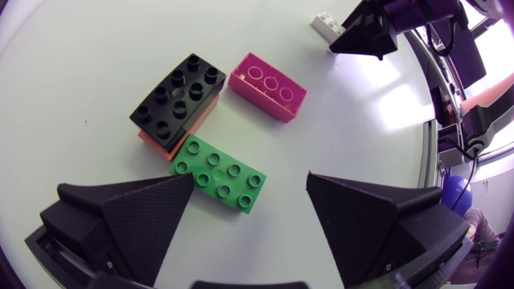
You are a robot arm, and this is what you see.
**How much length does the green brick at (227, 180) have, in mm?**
62

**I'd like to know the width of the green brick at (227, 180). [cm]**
3.0

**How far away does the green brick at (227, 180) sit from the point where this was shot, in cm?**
12.1

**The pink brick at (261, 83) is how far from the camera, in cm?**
15.0

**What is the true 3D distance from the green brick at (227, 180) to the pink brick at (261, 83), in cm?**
8.3

